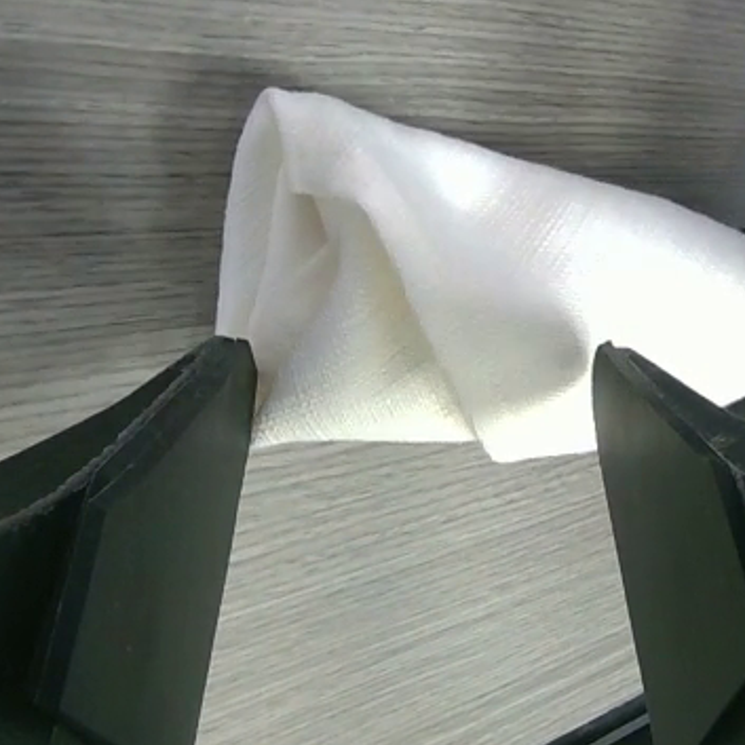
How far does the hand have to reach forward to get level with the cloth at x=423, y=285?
8 millimeters.
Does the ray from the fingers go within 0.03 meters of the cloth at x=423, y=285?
Yes.
